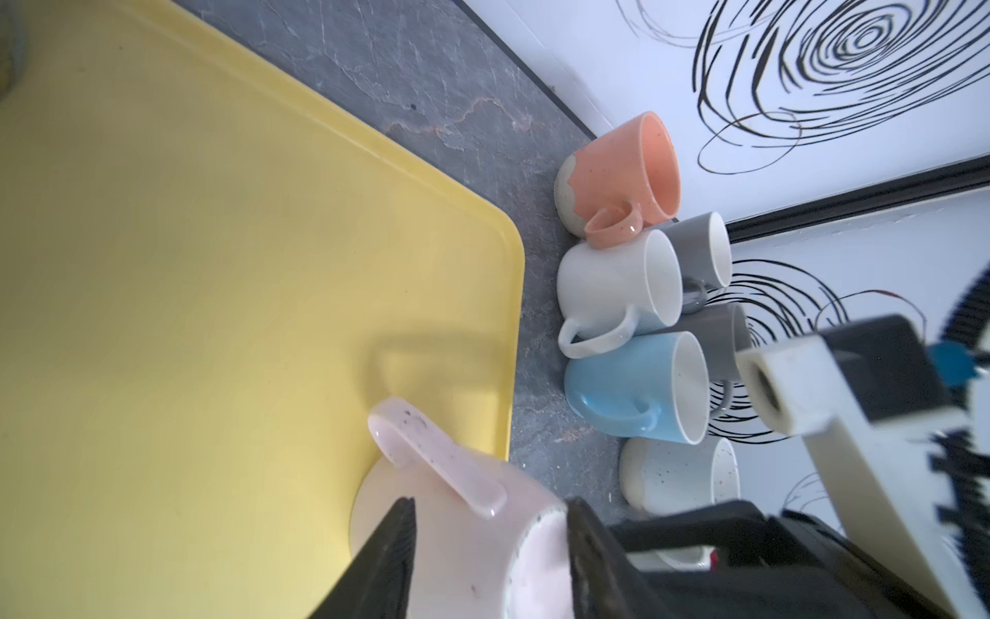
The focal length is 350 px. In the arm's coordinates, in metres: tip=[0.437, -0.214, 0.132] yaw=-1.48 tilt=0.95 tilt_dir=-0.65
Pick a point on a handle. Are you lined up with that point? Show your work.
Handle: at (410, 439)
Spot straight below the gripper: (328, 452)
Offset right in the picture ≈ 0.017 m
Offset up in the picture ≈ 0.010 m
Picture right, in the arm's axes = (cos(yaw), sin(yaw)) = (cos(-1.48), sin(-1.48)) = (0.091, -0.996)
Picture up, in the arm's axes = (-sin(yaw), cos(yaw)) = (0.996, 0.091)
Move = offset right × picture right + offset up × picture up = 0.017 × (0.091, -0.996) + 0.010 × (0.996, 0.091) = (0.012, -0.016) m
Target = tip + move = (0.437, -0.214) + (0.012, -0.016) = (0.449, -0.230) m
Length of the move = √(0.012² + (-0.016)²) = 0.02000 m
Lined up (within 0.02 m)? 0.02000 ≥ 0.02, so no
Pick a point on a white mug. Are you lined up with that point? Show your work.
White mug: at (493, 562)
Spot straight below the gripper: (328, 452)
Offset right in the picture ≈ 0.027 m
Offset up in the picture ≈ -0.028 m
Picture right, in the arm's axes = (cos(yaw), sin(yaw)) = (cos(-1.48), sin(-1.48)) = (0.091, -0.996)
Picture up, in the arm's axes = (-sin(yaw), cos(yaw)) = (0.996, 0.091)
Move = offset right × picture right + offset up × picture up = 0.027 × (0.091, -0.996) + (-0.028) × (0.996, 0.091) = (-0.025, -0.029) m
Target = tip + move = (0.437, -0.214) + (-0.025, -0.029) = (0.412, -0.243) m
Length of the move = √((-0.025)² + (-0.029)²) = 0.038 m
Lined up (within 0.02 m)? 0.038 ≥ 0.02, so no
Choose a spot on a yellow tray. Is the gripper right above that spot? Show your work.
Yellow tray: at (252, 274)
Spot straight below the gripper: (328, 452)
Offset right in the picture ≈ -0.042 m
Offset up in the picture ≈ 0.081 m
Picture right, in the arm's axes = (cos(yaw), sin(yaw)) = (cos(-1.48), sin(-1.48)) = (0.091, -0.996)
Picture up, in the arm's axes = (-sin(yaw), cos(yaw)) = (0.996, 0.091)
Move = offset right × picture right + offset up × picture up = -0.042 × (0.091, -0.996) + 0.081 × (0.996, 0.091) = (0.077, 0.049) m
Target = tip + move = (0.437, -0.214) + (0.077, 0.049) = (0.514, -0.165) m
Length of the move = √(0.077² + 0.049²) = 0.091 m
Lined up (within 0.02 m)? 0.091 ≥ 0.02, so no
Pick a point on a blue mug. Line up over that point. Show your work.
Blue mug: at (637, 390)
Spot straight below the gripper: (328, 452)
Offset right in the picture ≈ 0.197 m
Offset up in the picture ≈ 0.027 m
Picture right, in the arm's axes = (cos(yaw), sin(yaw)) = (cos(-1.48), sin(-1.48)) = (0.091, -0.996)
Picture up, in the arm's axes = (-sin(yaw), cos(yaw)) = (0.996, 0.091)
Move = offset right × picture right + offset up × picture up = 0.197 × (0.091, -0.996) + 0.027 × (0.996, 0.091) = (0.045, -0.194) m
Target = tip + move = (0.437, -0.214) + (0.045, -0.194) = (0.482, -0.408) m
Length of the move = √(0.045² + (-0.194)²) = 0.199 m
Lined up before moving (within 0.02 m)? 0.199 ≥ 0.02, so no
